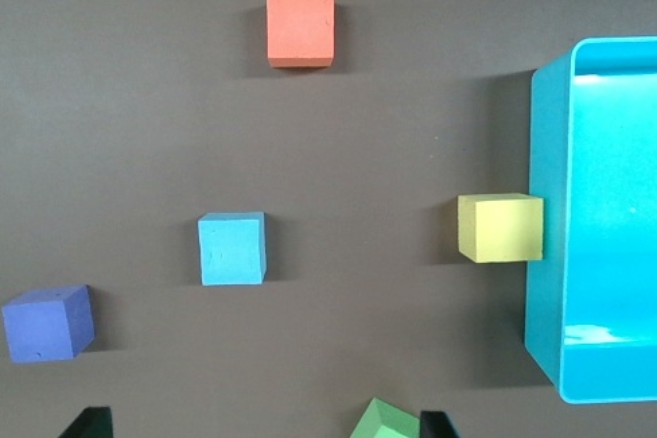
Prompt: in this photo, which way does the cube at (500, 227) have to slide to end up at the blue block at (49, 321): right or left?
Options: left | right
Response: left

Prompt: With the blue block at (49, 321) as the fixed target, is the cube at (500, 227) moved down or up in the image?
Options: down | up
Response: down

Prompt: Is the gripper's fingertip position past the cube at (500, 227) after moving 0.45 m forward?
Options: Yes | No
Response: Yes

